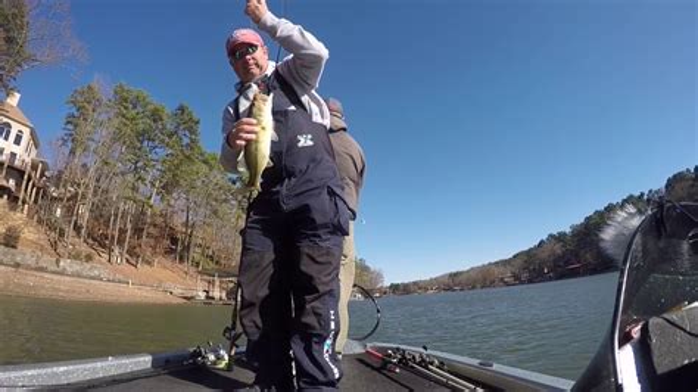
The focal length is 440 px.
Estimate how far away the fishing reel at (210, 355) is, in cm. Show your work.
Edges: (191, 350), (229, 360)
True size ≈ 30.5 cm
Size in the image = √((229 − 191)² + (360 − 350)²) = 39 px
Depth = focal length × true size / size in the image = 440 × 30.5 / 39 = 344.1 cm
